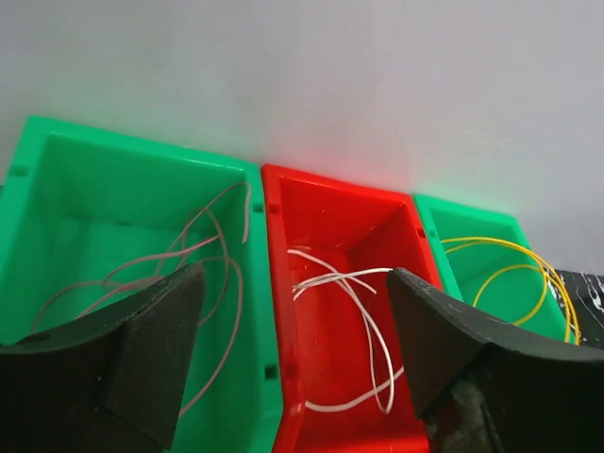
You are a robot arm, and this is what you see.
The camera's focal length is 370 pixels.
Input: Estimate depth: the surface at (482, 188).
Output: The surface at (482, 188) sits about 11.3 inches away.
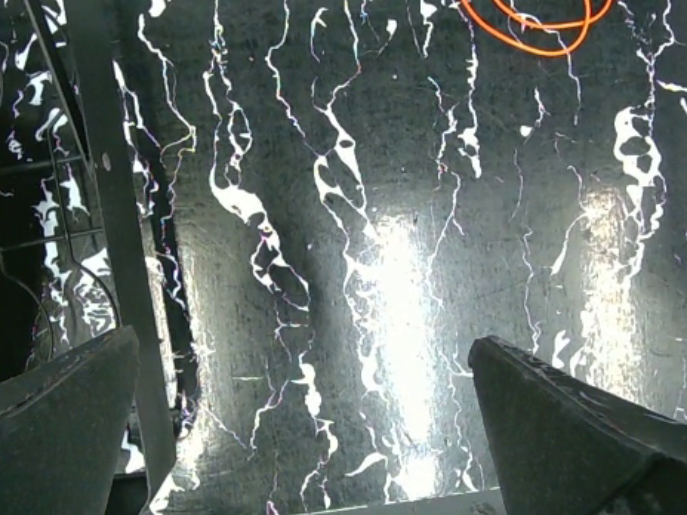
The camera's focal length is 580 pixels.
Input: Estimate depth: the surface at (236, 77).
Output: The surface at (236, 77) sits about 11.8 inches away.
